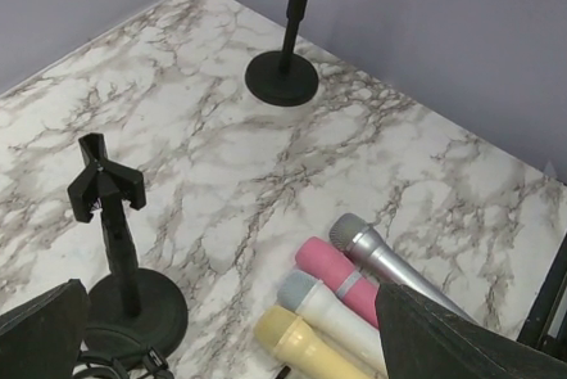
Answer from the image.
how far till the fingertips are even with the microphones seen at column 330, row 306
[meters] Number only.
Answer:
0.193
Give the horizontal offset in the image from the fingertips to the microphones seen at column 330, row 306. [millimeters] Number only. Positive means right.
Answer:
82
